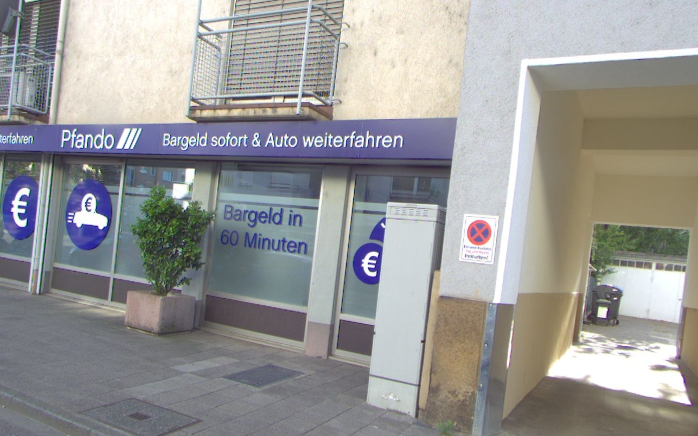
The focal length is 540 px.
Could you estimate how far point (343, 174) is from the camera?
6.94 m

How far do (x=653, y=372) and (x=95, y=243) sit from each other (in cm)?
1024

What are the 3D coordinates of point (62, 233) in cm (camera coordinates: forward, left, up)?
(967, 524, -29)

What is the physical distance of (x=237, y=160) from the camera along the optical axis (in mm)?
7616

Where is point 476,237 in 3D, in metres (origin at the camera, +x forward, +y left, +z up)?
(4.69, -1.11, -0.17)

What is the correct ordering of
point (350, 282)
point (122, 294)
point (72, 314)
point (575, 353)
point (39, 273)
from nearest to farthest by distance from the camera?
point (350, 282) < point (72, 314) < point (122, 294) < point (39, 273) < point (575, 353)

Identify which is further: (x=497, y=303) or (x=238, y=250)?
(x=238, y=250)

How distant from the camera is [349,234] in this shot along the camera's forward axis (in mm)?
6891

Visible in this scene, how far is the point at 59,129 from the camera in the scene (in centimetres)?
891

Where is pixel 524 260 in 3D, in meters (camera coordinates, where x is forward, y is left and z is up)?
(4.99, -1.63, -0.38)

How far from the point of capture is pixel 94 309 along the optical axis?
8614 mm

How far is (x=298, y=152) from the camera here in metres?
6.72

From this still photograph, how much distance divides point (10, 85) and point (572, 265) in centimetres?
1070

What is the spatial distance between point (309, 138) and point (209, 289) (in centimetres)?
281

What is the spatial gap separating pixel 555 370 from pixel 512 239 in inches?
195

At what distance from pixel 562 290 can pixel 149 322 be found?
6.54m

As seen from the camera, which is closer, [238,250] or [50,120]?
[238,250]

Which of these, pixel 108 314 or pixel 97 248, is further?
pixel 97 248

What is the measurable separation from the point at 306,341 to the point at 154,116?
437 cm

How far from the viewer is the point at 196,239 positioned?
7376 millimetres

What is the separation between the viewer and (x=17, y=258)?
1008 cm

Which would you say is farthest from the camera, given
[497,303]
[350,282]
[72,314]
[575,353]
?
[575,353]

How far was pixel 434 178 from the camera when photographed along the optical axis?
645cm
